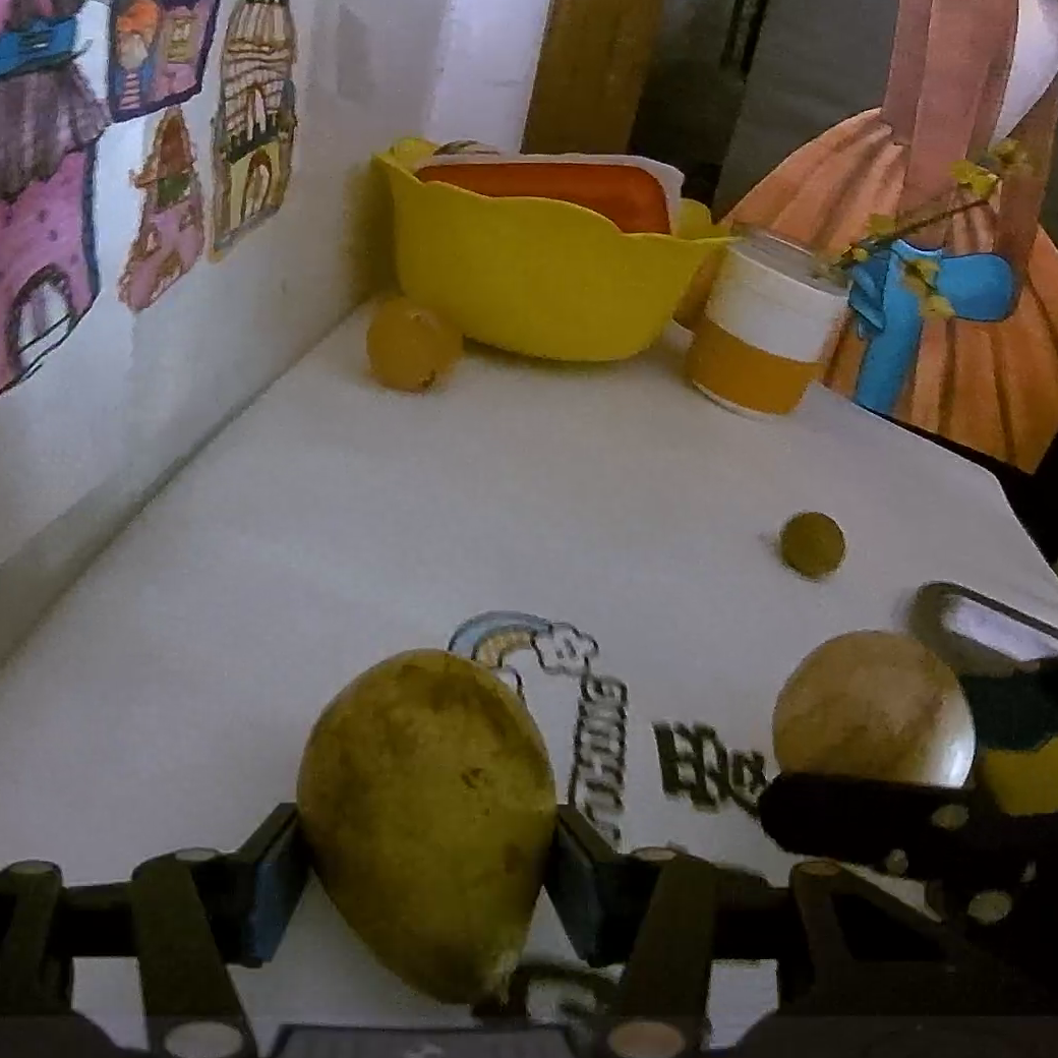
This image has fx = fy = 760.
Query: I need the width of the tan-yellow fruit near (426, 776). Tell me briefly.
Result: 0.048 meters, roughly.
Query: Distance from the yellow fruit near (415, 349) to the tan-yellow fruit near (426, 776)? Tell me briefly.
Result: Approximately 0.260 meters.
